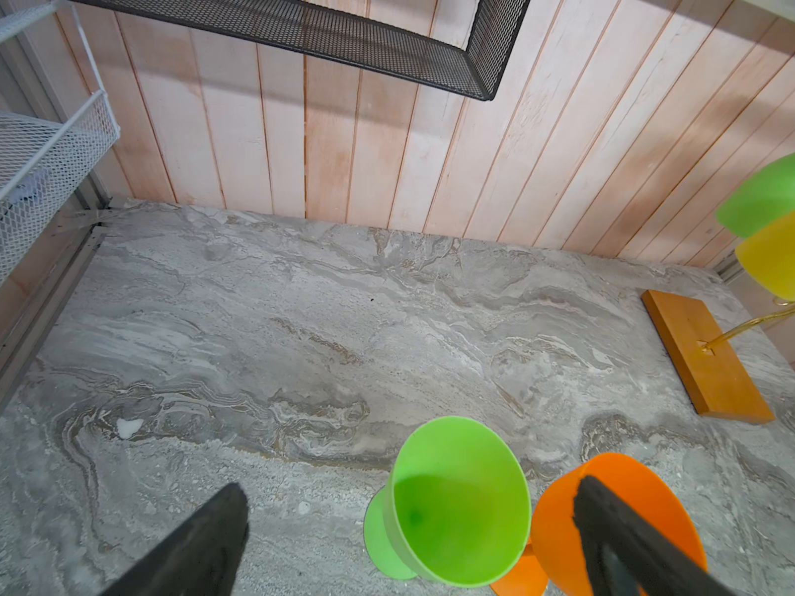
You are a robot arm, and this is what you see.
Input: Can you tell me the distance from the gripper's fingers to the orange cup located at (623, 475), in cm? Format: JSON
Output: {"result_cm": 21.3}
